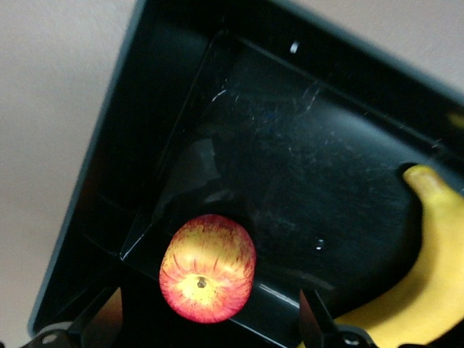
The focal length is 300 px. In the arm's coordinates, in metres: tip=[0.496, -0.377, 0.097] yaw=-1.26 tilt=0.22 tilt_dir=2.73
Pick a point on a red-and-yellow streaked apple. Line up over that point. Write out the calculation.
Red-and-yellow streaked apple: pixel (207, 269)
Going straight down, the gripper lands at: (221, 272)
Error right in the image ~ -0.010 m
Error up in the image ~ 0.002 m
Image right, in the arm's axes = (cos(yaw), sin(yaw)) = (cos(-1.26), sin(-1.26)) = (0.306, -0.952)
Image up, in the arm's axes = (-sin(yaw), cos(yaw)) = (0.952, 0.306)
Move = error right * image right + error up * image up = -0.010 * (0.306, -0.952) + 0.002 * (0.952, 0.306) = (-0.001, 0.010) m
New position = tip + move = (0.496, -0.377) + (-0.001, 0.010) = (0.495, -0.367) m
Distance to move = sqrt((-0.001)**2 + 0.010**2) = 0.010 m
Lined up before moving (within 0.02 m)? 0.010 < 0.02, so yes
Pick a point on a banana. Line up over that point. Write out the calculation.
Banana: pixel (439, 274)
Going straight down, the gripper lands at: (221, 272)
Error right in the image ~ 0.147 m
Error up in the image ~ -0.008 m
Image right, in the arm's axes = (cos(yaw), sin(yaw)) = (cos(-1.26), sin(-1.26)) = (0.306, -0.952)
Image up, in the arm's axes = (-sin(yaw), cos(yaw)) = (0.952, 0.306)
Move = error right * image right + error up * image up = 0.147 * (0.306, -0.952) + (-0.008) * (0.952, 0.306) = (0.037, -0.142) m
New position = tip + move = (0.496, -0.377) + (0.037, -0.142) = (0.533, -0.519) m
Distance to move = sqrt(0.037**2 + (-0.142)**2) = 0.147 m
Lined up before moving (within 0.02 m)? 0.147 >= 0.02, so no
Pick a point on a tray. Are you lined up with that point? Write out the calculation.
Tray: pixel (312, 156)
Going straight down, the gripper lands at: (221, 272)
Error right in the image ~ 0.061 m
Error up in the image ~ 0.068 m
Image right, in the arm's axes = (cos(yaw), sin(yaw)) = (cos(-1.26), sin(-1.26)) = (0.306, -0.952)
Image up, in the arm's axes = (-sin(yaw), cos(yaw)) = (0.952, 0.306)
Move = error right * image right + error up * image up = 0.061 * (0.306, -0.952) + 0.068 * (0.952, 0.306) = (0.083, -0.037) m
New position = tip + move = (0.496, -0.377) + (0.083, -0.037) = (0.579, -0.414) m
Distance to move = sqrt(0.083**2 + (-0.037)**2) = 0.091 m
Lined up (within 0.02 m)? 0.091 >= 0.02, so no
